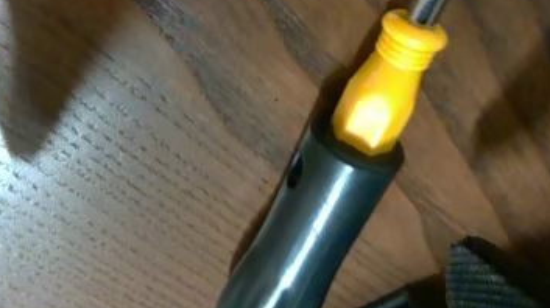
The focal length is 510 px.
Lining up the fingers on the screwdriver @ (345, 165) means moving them 2.4 centimetres right and 1.9 centimetres up.
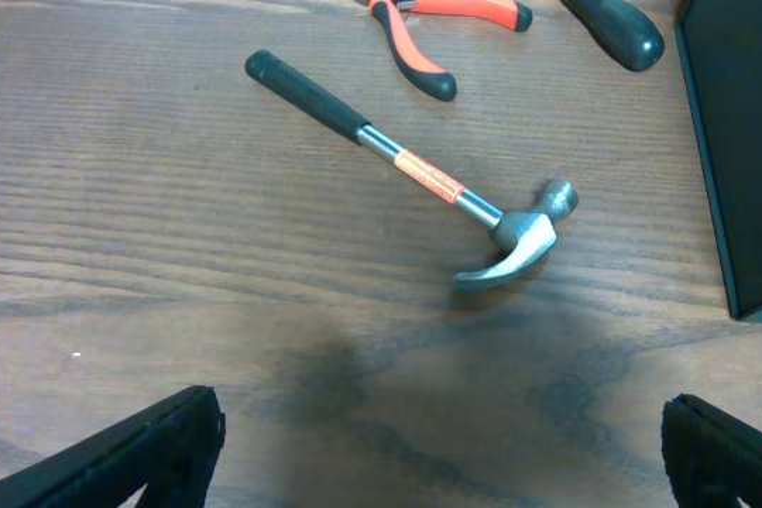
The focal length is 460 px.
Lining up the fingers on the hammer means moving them 3.1 centimetres right and 0.1 centimetres up.
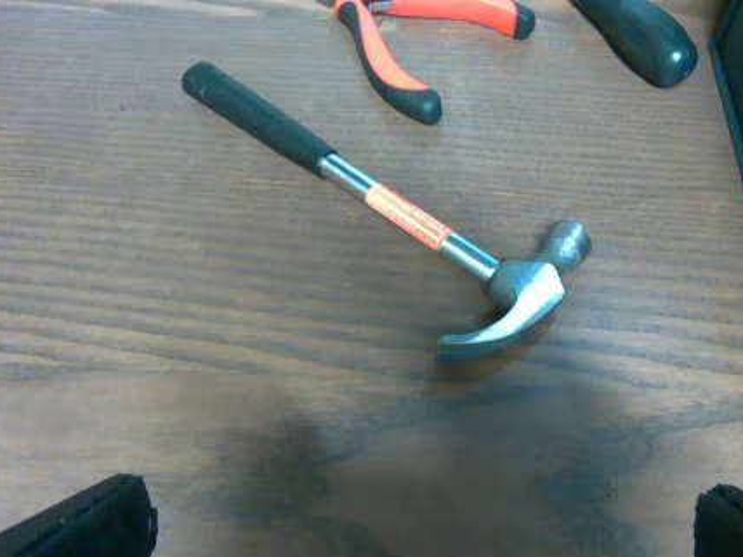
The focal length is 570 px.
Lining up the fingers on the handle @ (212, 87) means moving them 8.9 centimetres left and 5.4 centimetres up.
